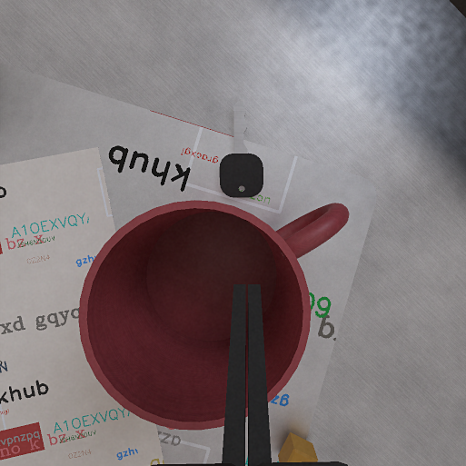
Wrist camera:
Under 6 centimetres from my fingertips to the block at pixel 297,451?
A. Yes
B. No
B
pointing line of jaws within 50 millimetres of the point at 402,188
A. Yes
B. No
B
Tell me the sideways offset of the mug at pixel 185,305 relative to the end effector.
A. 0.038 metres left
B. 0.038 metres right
A
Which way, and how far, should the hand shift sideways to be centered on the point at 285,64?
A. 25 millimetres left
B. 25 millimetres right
B
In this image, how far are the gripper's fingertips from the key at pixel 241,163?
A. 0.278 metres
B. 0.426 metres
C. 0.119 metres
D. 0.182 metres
C
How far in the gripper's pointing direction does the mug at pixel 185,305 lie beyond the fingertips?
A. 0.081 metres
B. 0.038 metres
A
